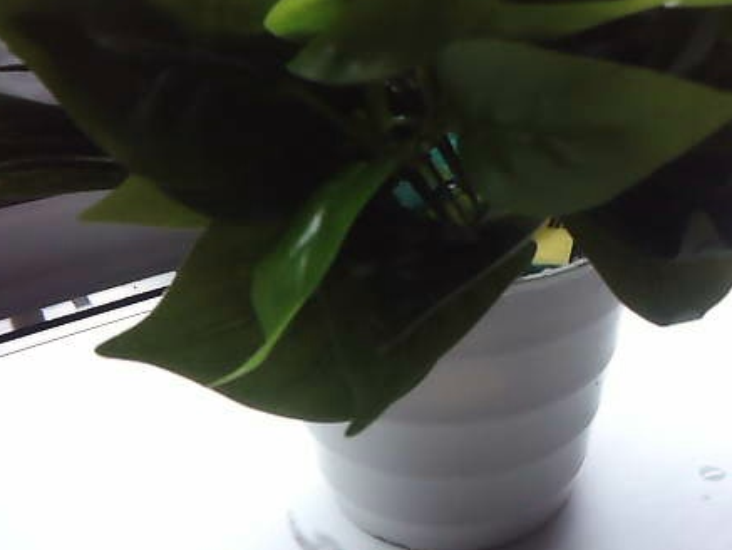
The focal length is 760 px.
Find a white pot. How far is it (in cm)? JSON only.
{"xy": [478, 399], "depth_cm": 25.8}
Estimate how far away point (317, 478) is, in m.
0.353
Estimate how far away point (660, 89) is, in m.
0.108
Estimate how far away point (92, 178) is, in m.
0.186
